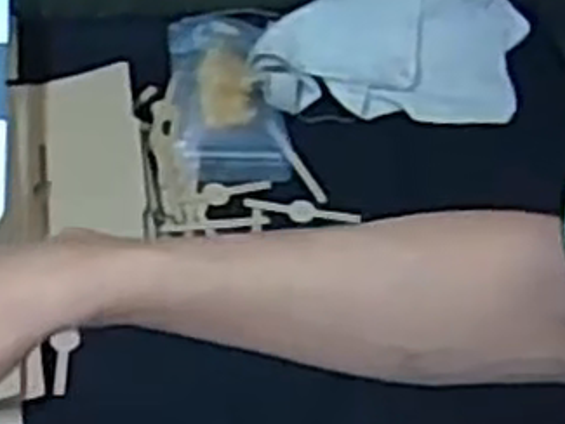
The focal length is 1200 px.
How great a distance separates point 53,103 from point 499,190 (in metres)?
0.352

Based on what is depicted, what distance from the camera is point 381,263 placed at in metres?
0.543

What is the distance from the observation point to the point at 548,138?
959 millimetres

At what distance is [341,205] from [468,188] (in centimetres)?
10.4

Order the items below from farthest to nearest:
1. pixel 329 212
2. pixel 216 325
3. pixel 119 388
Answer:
pixel 329 212, pixel 119 388, pixel 216 325

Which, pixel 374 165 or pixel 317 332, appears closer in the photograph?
pixel 317 332

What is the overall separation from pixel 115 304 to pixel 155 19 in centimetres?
51.1

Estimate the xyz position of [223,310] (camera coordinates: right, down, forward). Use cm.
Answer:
(-2.6, 4.3, 52.7)

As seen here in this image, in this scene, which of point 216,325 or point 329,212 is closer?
point 216,325

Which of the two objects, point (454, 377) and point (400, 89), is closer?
point (454, 377)

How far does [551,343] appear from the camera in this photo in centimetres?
54.6

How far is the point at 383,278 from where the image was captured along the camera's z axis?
542 millimetres

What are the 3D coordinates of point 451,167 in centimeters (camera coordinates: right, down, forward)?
(12.9, -3.4, 94.0)

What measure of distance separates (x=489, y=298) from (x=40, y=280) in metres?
0.198

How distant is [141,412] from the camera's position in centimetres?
79.4

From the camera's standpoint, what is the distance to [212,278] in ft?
1.704

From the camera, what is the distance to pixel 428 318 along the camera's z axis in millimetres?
545

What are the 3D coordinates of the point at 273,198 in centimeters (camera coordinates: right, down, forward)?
(-0.7, -1.0, 89.3)

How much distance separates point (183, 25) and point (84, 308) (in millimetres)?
483

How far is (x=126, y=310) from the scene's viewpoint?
513 mm

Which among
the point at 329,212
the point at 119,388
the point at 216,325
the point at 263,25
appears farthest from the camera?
the point at 263,25

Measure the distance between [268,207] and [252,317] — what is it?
0.356 m

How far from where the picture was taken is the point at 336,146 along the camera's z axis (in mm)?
933
